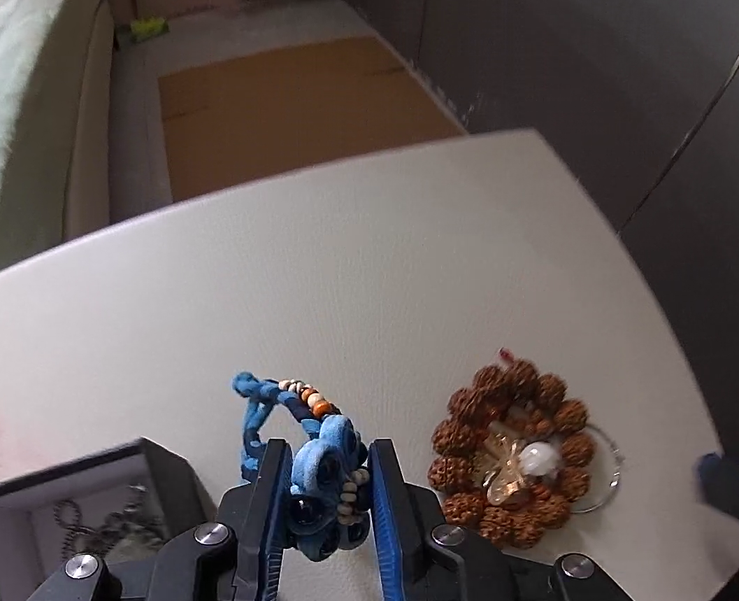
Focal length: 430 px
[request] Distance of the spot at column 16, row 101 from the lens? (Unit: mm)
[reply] 339 millimeters
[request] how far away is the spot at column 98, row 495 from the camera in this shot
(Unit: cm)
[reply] 16.1 centimeters
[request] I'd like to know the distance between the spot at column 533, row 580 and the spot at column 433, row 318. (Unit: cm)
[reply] 16.8 centimeters
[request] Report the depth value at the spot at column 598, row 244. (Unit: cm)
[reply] 26.6 centimeters
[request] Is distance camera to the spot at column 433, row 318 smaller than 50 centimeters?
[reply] yes
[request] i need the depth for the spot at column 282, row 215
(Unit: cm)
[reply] 25.4 centimeters
